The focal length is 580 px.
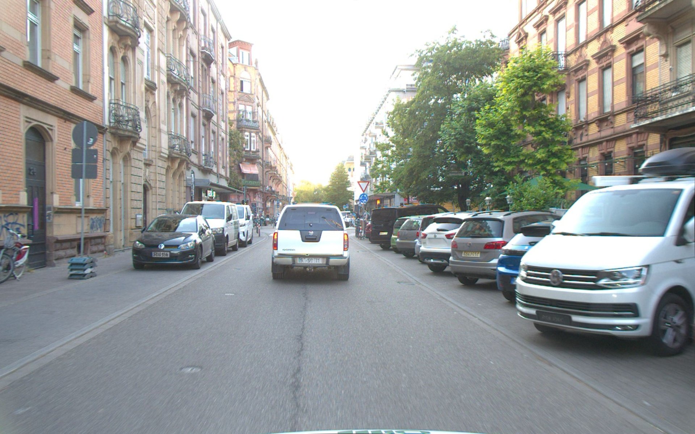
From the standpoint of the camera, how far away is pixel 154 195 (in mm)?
26486

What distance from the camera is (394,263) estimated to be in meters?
19.4

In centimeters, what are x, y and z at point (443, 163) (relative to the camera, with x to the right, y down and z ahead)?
(544, -285, 3511)

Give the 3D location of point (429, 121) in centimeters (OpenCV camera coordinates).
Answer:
(478, -550, 3655)

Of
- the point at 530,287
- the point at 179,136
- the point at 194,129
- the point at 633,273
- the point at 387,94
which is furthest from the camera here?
the point at 387,94

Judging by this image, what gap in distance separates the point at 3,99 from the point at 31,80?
155cm

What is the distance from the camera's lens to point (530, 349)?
7016 millimetres

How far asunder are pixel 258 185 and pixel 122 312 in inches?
2491

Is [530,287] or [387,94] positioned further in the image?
[387,94]

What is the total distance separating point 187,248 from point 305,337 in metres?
9.18

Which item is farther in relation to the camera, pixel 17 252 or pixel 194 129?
pixel 194 129

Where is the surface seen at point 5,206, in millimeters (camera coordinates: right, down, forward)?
(-7886, -152, 13247)

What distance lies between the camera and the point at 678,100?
2052 centimetres

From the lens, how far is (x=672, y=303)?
6.39 metres

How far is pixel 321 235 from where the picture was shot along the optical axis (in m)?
13.0

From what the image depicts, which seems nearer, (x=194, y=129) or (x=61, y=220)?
(x=61, y=220)

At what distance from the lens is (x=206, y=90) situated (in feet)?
129

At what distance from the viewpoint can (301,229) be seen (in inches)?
511

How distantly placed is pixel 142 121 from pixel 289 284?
45.0 ft

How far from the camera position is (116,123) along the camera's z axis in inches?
845

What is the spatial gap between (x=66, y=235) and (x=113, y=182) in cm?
502

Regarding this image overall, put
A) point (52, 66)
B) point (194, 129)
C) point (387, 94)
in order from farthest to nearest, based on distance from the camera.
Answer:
point (387, 94) → point (194, 129) → point (52, 66)

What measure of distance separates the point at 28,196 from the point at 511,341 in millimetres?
12475
